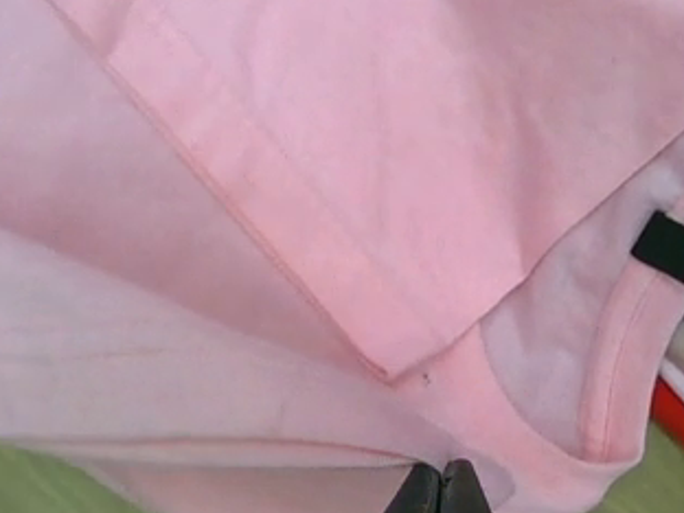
> What is the depth value of point (1,187)?
28.3 centimeters
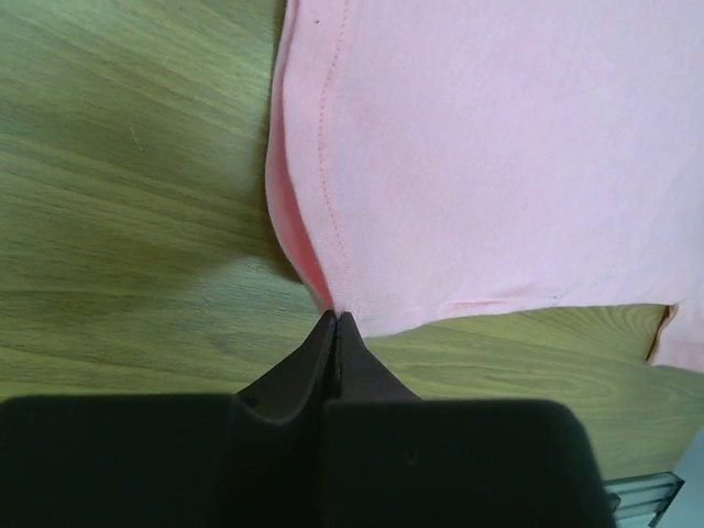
> What is the depth value of point (282,132)?
15.4 centimeters
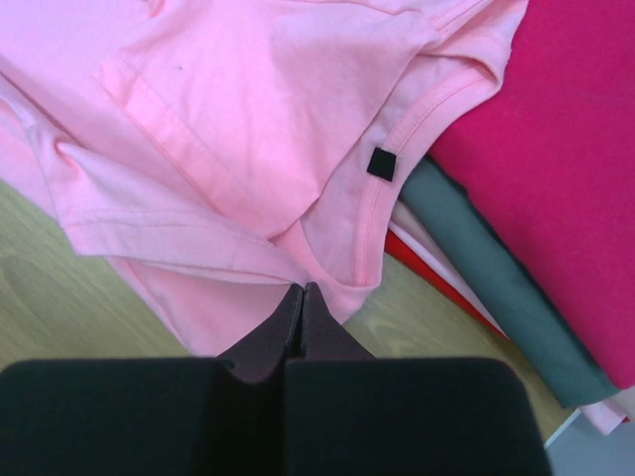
> What is the depth value of point (569,176)?
19.6 centimeters
